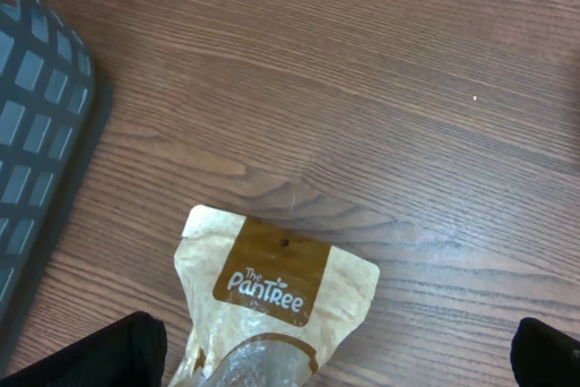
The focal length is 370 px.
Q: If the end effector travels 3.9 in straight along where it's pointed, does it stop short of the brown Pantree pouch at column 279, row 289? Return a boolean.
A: true
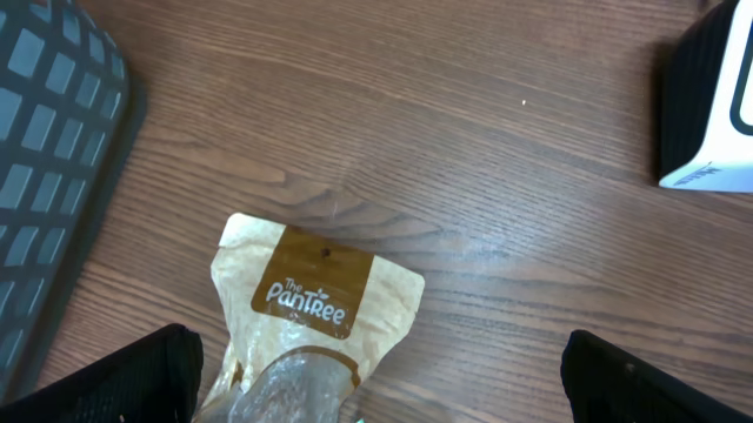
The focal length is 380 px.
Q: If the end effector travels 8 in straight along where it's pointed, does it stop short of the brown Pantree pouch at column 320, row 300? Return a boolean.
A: false
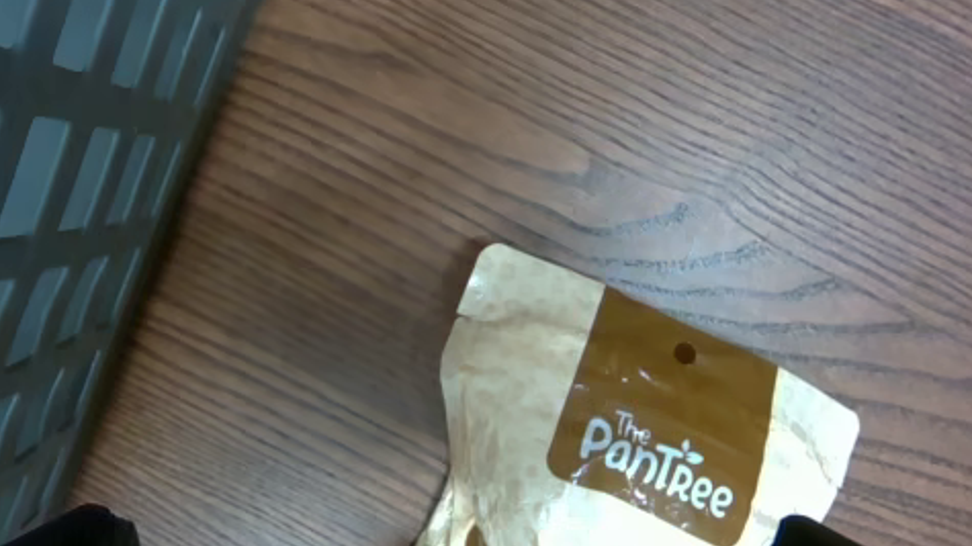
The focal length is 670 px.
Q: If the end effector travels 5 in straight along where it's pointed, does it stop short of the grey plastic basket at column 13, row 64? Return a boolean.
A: false
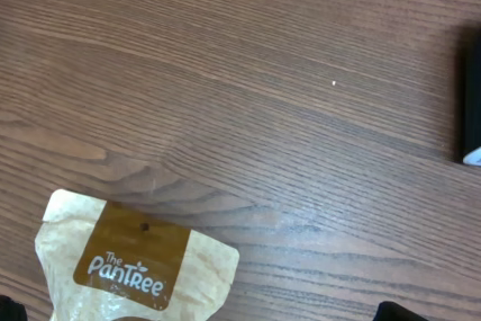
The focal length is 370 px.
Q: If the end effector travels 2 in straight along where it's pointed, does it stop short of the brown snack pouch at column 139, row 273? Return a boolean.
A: true
